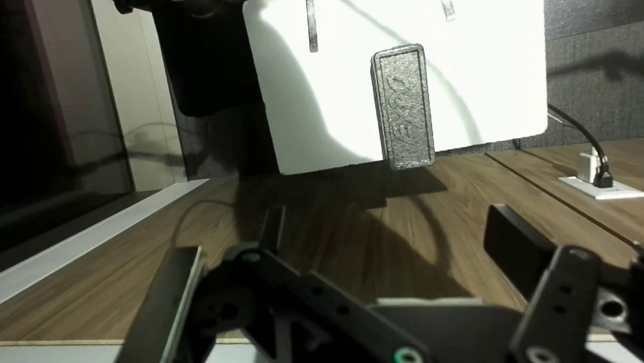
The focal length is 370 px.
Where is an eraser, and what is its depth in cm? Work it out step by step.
Position in the image: (405, 109)
Opposite edges: (395, 47), (410, 168)
Apparent span = √((410 − 395)² + (168 − 47)²) = 122 px
Physical span ≈ 13.2 cm
Depth = focal length × physical span ÷ apparent span = 370 × 13.2 ÷ 122 = 40.0 cm
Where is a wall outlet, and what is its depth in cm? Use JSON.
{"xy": [619, 192], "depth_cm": 66.9}
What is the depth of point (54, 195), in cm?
108.2
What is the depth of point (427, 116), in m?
0.403
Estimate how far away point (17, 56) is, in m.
1.027
